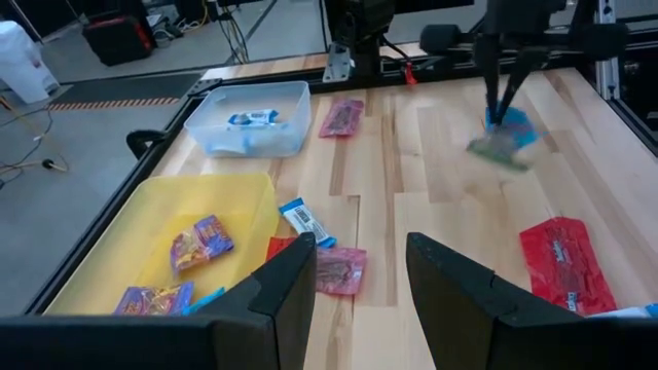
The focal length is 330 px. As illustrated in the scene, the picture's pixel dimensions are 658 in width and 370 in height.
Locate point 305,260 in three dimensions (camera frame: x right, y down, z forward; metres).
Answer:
(-0.007, 0.018, 0.084)

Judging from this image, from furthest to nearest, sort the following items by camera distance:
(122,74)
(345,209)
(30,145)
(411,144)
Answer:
(122,74), (30,145), (411,144), (345,209)

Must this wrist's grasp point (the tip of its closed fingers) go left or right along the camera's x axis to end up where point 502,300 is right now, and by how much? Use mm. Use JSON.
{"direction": "right", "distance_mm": 22}

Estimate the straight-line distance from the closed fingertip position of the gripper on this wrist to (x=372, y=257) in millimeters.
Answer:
271

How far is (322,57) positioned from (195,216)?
18.66 inches

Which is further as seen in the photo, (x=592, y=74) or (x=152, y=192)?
(x=592, y=74)

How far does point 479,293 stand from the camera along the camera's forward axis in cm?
6.6

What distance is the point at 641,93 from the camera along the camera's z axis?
0.58 metres

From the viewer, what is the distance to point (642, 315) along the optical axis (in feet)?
0.90

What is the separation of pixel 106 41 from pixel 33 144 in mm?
1475

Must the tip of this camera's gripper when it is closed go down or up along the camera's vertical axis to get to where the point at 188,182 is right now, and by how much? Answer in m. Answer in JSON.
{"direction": "up", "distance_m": 0.027}

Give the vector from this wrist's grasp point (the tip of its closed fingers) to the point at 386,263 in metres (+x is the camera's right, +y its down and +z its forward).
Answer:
(0.049, 0.063, 0.253)

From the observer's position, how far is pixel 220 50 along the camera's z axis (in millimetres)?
3386

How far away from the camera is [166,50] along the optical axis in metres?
3.67

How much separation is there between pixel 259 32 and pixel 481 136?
11.618 feet

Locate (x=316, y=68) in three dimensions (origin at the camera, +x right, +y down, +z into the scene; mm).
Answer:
(-33, -253, 703)

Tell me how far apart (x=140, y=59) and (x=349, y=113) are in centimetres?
394.2

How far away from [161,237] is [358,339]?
297 millimetres

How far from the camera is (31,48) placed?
3137mm

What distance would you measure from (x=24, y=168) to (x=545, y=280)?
3.19 m

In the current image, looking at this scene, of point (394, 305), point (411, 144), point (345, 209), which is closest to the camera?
point (394, 305)

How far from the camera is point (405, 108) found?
56.7cm

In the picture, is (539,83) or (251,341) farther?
(539,83)

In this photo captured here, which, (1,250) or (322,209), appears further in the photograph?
(1,250)

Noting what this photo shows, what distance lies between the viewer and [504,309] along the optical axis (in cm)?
6.0

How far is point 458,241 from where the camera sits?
367 millimetres

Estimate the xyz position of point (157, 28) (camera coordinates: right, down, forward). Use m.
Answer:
(-2.050, -1.884, 3.886)
